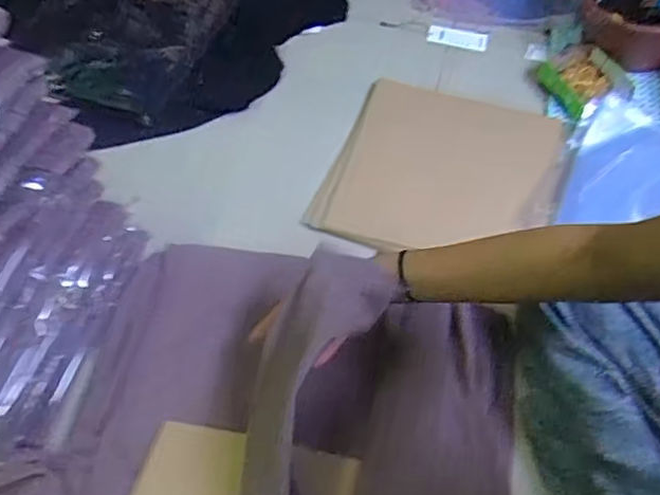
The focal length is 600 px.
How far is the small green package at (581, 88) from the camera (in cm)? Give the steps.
Endpoints: (549, 97), (616, 63)
True span ≈ 10.7 cm
Span in the image = √((616 − 549)² + (97 − 63)²) = 75 px
Distance = focal length × true span / span in the image = 600 × 10.7 / 75 = 85.6 cm
